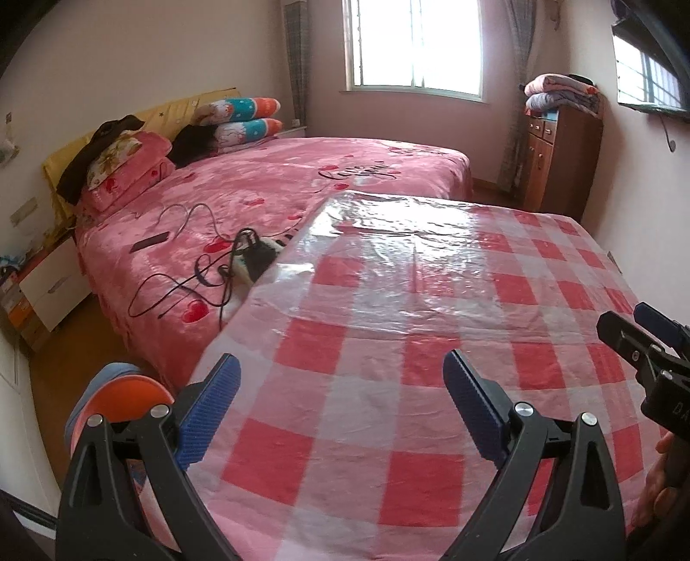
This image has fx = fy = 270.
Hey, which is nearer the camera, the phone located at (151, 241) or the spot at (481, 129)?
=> phone located at (151, 241)
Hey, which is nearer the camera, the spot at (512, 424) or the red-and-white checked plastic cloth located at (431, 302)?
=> spot at (512, 424)
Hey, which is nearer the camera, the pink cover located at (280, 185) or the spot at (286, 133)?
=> pink cover located at (280, 185)
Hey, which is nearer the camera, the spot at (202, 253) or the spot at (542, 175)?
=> spot at (202, 253)
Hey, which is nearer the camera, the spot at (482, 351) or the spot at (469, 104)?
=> spot at (482, 351)
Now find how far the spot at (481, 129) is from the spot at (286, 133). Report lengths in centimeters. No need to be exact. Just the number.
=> 187
